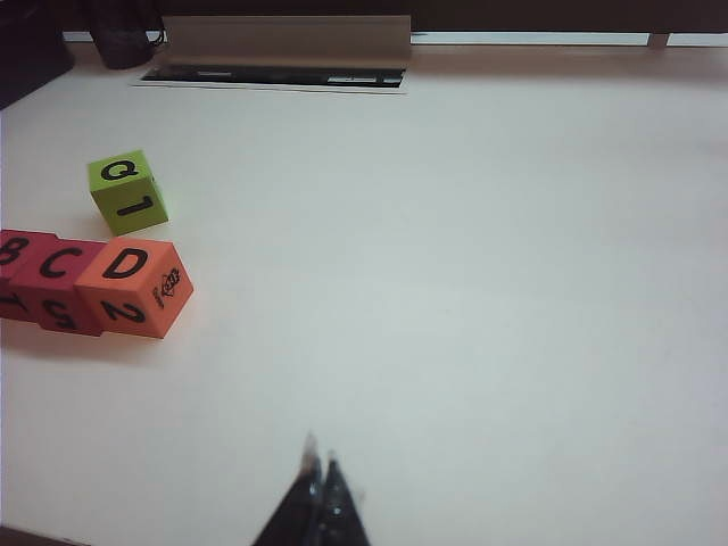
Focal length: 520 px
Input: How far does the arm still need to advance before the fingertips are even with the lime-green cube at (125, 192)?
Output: I'd say 35.8 cm.
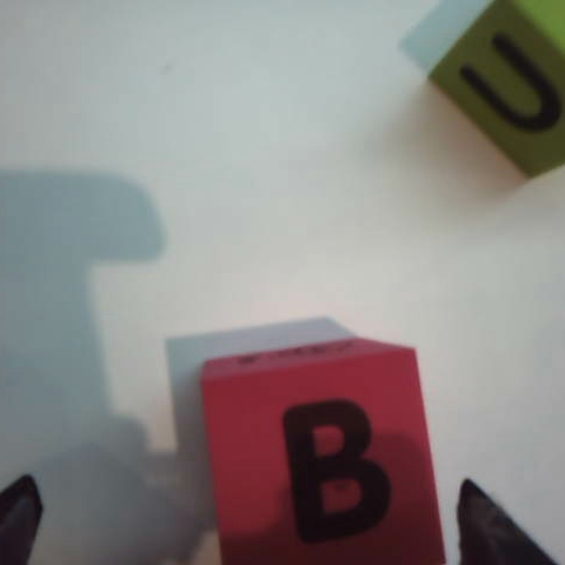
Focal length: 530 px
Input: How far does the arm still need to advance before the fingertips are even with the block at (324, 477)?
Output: I'd say 1.9 cm.
